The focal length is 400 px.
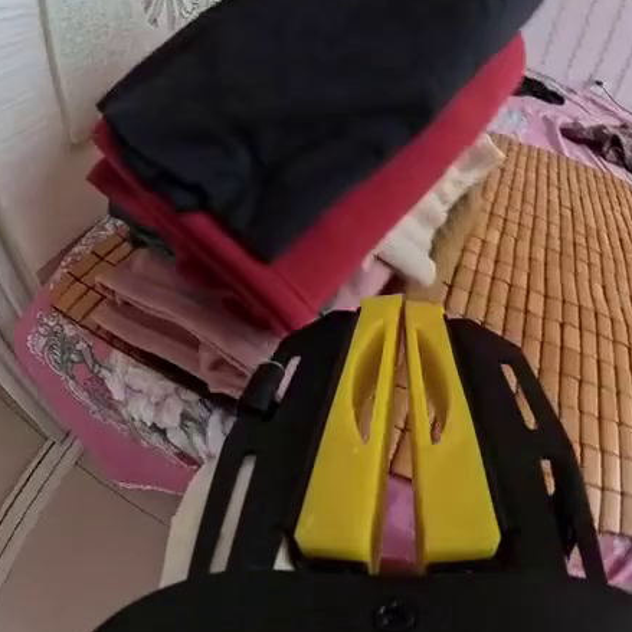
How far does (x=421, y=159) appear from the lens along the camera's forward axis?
8.87 inches

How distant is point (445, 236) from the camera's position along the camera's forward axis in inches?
14.32

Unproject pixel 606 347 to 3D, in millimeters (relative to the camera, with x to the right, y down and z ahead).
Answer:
(325, 40, 378)

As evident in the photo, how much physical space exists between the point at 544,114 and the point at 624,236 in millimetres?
685

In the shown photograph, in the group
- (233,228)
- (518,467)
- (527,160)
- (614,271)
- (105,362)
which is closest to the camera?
(518,467)

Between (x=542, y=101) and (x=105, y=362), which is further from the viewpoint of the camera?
(x=542, y=101)

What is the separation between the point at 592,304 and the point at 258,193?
43.6cm

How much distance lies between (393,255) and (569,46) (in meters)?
1.863

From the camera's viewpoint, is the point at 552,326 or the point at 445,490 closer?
the point at 445,490

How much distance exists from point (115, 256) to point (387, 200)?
321mm

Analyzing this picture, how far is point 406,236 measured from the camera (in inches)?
11.71

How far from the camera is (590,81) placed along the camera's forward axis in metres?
1.373

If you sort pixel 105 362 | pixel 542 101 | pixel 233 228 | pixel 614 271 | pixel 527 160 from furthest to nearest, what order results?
pixel 542 101, pixel 527 160, pixel 614 271, pixel 105 362, pixel 233 228

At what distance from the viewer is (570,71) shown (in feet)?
4.575

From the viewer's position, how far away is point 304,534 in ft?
0.213

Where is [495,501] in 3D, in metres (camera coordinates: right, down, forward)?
(0.030, 0.034, 0.063)

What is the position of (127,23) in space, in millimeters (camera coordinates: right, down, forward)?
(-234, -318, 372)

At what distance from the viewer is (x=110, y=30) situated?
357mm

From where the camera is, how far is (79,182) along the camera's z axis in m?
0.416

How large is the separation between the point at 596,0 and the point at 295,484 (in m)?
2.072

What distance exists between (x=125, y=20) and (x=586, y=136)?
105.9 centimetres

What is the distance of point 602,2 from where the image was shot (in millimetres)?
1101

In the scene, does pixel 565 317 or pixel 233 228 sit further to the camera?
pixel 565 317
